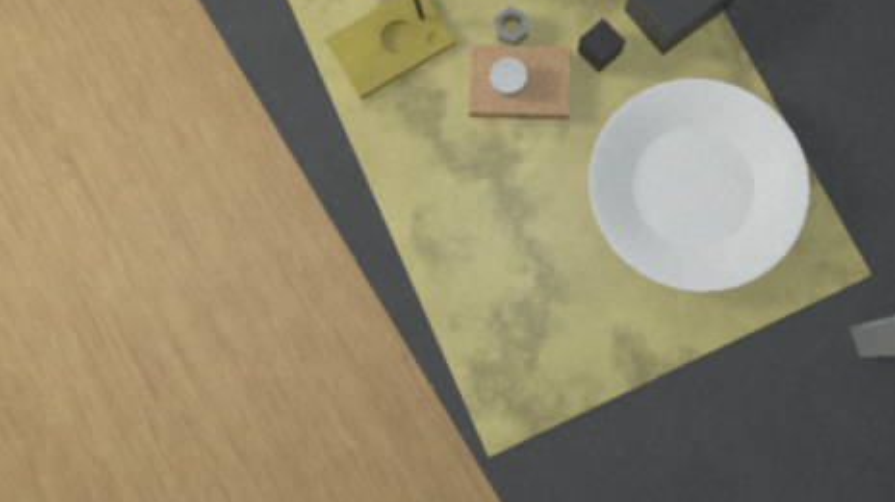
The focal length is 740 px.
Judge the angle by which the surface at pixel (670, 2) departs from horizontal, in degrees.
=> 0
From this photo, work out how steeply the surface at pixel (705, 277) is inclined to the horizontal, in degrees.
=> 28
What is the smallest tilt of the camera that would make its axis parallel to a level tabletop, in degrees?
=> 79
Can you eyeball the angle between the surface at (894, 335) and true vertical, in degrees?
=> 0
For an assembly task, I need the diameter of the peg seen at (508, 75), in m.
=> 0.04
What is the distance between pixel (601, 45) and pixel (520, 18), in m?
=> 0.09
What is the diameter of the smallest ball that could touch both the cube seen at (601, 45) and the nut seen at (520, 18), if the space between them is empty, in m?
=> 0.05
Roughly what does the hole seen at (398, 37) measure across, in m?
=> 0.04
